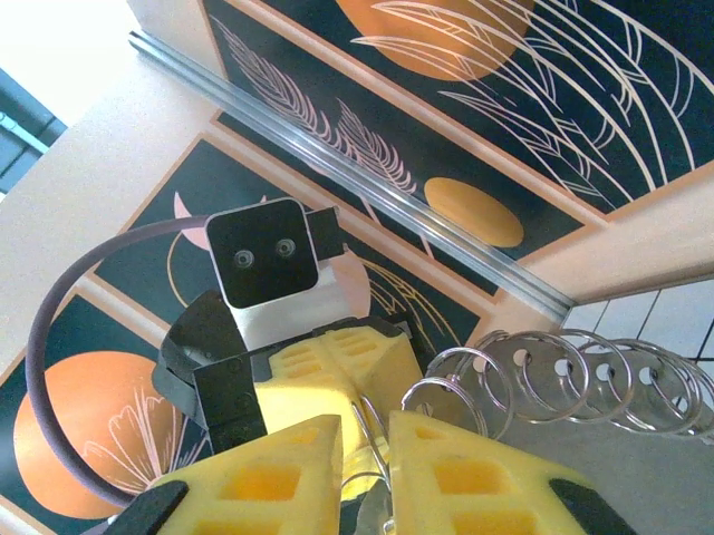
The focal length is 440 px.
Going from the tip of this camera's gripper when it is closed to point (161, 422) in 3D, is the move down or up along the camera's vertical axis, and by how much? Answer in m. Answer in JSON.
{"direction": "down", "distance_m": 0.213}

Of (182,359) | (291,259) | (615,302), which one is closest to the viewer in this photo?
(291,259)

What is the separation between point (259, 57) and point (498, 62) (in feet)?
1.298

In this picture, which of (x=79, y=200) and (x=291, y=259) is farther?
(x=79, y=200)

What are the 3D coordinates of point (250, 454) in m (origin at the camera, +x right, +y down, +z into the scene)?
(-0.017, 0.030, 0.072)

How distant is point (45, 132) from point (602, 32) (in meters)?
3.360

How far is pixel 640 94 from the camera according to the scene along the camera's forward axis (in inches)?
14.22

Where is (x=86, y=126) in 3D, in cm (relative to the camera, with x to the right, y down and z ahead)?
(-49.3, -26.6, 79.6)

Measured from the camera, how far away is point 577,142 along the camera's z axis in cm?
44.7

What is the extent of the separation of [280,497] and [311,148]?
78.4cm

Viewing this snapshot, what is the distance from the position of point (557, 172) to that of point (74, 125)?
2.672 ft

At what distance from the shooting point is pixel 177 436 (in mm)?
715

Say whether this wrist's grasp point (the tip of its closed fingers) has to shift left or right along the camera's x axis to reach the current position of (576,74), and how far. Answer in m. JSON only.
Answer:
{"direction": "right", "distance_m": 0.189}

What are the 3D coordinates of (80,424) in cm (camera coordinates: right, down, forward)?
(-44.5, 24.6, 70.5)

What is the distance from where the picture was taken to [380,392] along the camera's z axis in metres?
0.115

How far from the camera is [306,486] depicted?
2.48 inches

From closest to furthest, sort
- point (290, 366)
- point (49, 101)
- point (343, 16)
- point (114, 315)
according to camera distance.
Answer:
point (290, 366)
point (343, 16)
point (114, 315)
point (49, 101)

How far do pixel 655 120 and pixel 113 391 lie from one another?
0.810 m

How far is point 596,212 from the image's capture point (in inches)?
20.69

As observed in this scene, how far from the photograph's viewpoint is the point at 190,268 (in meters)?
0.768

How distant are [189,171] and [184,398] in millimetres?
632

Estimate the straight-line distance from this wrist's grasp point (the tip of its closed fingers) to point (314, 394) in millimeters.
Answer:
27

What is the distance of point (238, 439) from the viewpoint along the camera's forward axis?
17.5 cm

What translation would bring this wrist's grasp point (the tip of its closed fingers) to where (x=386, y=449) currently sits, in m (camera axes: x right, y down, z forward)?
(0.005, 0.010, 0.017)

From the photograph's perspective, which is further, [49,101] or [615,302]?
[49,101]

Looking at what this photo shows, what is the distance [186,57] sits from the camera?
0.810 meters

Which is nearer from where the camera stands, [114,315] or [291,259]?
[291,259]
